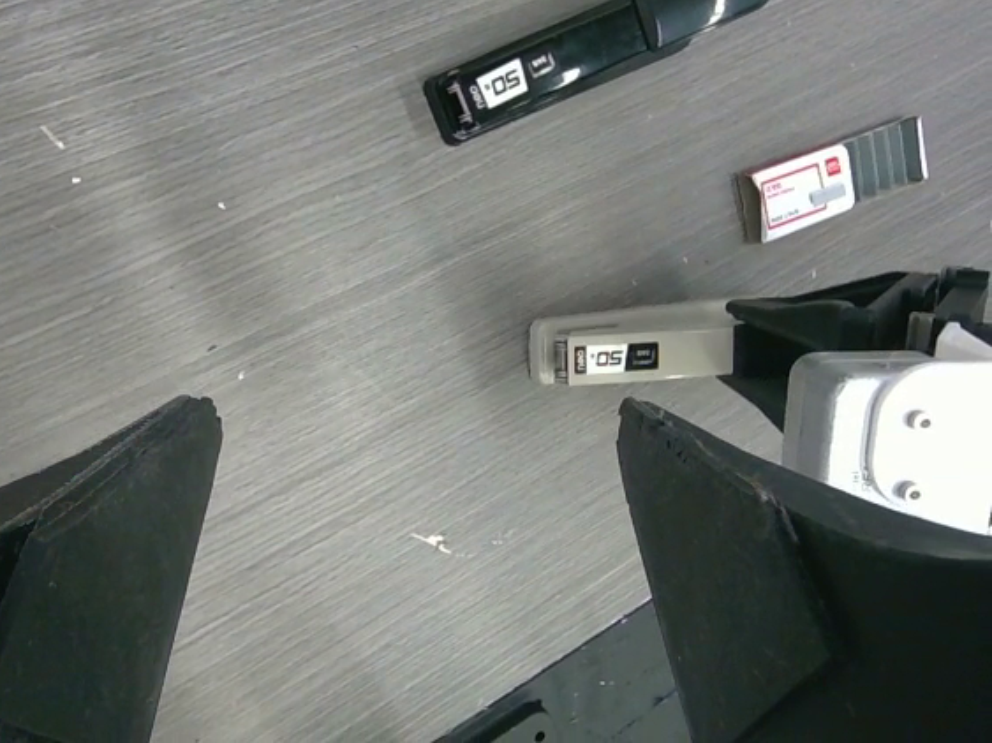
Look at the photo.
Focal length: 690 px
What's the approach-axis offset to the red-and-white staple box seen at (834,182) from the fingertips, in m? 0.226
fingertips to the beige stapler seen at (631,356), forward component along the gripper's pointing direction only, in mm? 112
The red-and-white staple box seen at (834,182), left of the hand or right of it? right
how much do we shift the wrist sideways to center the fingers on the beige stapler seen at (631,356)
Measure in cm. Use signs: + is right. 9.8
